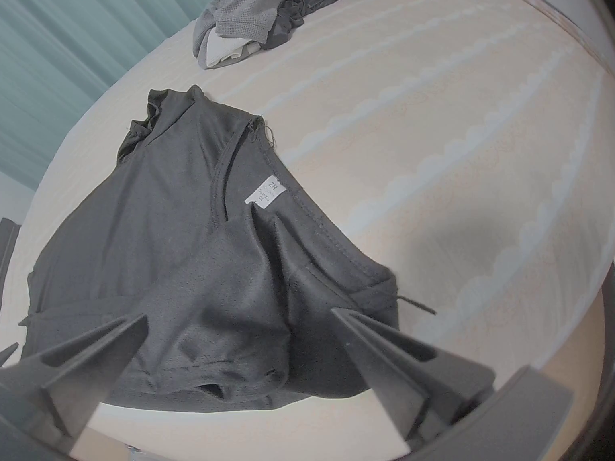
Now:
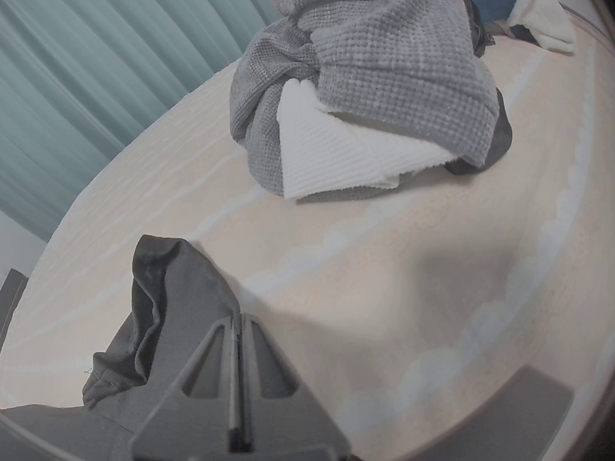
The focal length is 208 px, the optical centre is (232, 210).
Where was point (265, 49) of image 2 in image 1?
[207, 14]
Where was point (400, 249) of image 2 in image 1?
[238, 70]
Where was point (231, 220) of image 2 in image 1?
[190, 83]
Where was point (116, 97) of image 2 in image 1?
[102, 45]
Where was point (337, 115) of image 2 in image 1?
[221, 36]
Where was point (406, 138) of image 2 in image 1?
[235, 38]
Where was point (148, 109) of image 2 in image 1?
[130, 53]
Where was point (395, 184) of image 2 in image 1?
[239, 54]
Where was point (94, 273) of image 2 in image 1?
[112, 139]
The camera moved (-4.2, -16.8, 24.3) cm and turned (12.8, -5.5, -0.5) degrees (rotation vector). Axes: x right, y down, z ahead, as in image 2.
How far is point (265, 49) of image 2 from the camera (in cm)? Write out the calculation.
Match in image 1: (207, 14)
Lens distortion: too large to triangulate
Depth ≈ 15.6 cm
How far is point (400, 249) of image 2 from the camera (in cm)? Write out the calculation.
Match in image 1: (238, 70)
Lens distortion: too large to triangulate
Depth ≈ 8.4 cm
